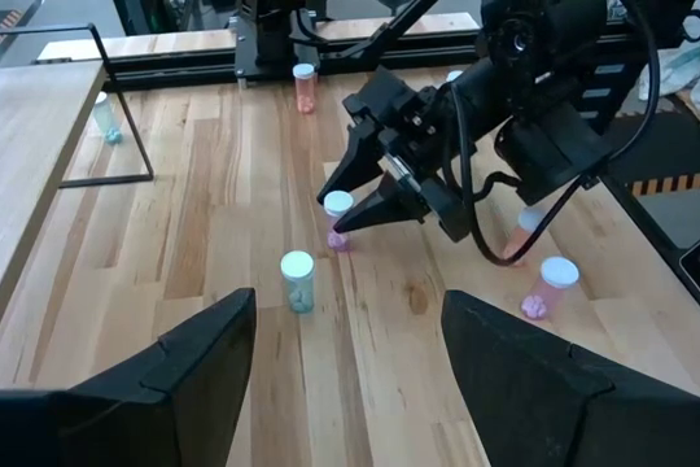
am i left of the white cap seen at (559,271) Yes
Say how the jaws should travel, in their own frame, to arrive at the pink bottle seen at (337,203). Right 0.5 cm, then down 4.3 cm, then forward 26.3 cm
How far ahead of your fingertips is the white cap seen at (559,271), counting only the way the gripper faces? 20.1 cm
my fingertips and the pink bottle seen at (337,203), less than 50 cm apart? Yes
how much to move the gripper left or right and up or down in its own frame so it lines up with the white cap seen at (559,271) Right 17.6 cm, then down 8.1 cm
